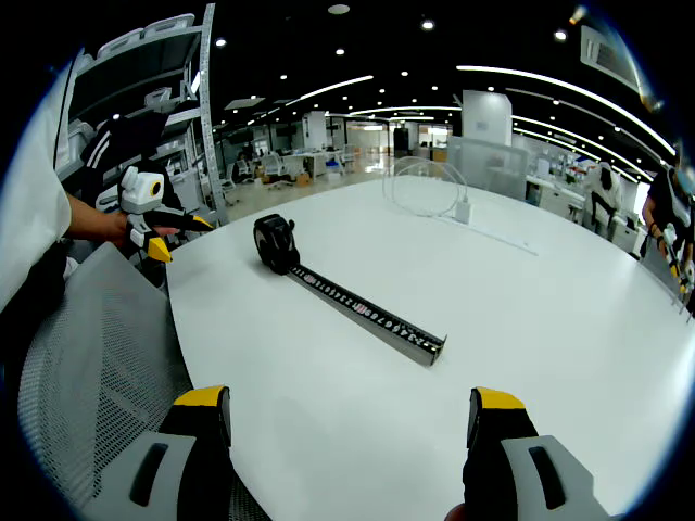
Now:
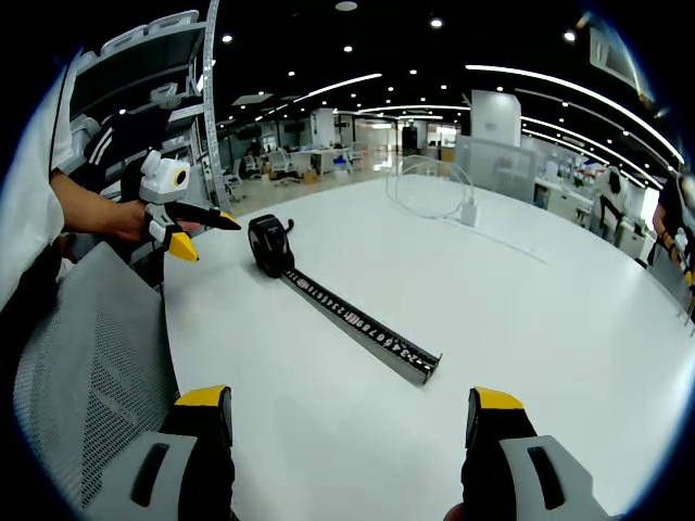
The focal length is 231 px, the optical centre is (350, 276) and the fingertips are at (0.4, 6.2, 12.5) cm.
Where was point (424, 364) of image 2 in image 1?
[430, 346]
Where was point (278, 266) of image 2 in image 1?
[284, 263]
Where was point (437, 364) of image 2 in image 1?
[442, 345]
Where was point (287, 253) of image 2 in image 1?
[292, 250]
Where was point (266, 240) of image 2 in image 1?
[273, 238]
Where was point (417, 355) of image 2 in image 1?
[424, 338]
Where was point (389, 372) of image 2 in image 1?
[396, 356]
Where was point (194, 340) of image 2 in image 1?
[202, 337]
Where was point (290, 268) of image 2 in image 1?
[296, 265]
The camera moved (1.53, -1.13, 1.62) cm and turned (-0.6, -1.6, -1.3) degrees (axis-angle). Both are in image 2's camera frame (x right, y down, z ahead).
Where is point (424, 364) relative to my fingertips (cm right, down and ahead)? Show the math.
Same point in image 1: (430, 346)
Lens distortion: too large to triangulate
Depth: about 18.4 cm
Right of the camera: about 6.4 cm
Down from the camera: about 7.7 cm
Offset = (right, down, depth) - fingertips = (6.4, 7.7, 18.4) - (0.4, 6.2, 12.5) = (6.0, 1.5, 5.9) cm
Between the fingers? no
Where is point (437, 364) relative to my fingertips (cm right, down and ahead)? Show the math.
Same point in image 1: (442, 345)
Lens distortion: too large to triangulate
Depth: about 18.5 cm
Right of the camera: about 7.7 cm
Down from the camera: about 7.8 cm
Offset = (right, down, depth) - fingertips = (7.7, 7.8, 18.5) - (0.4, 6.2, 12.5) = (7.3, 1.6, 6.0) cm
Between the fingers? no
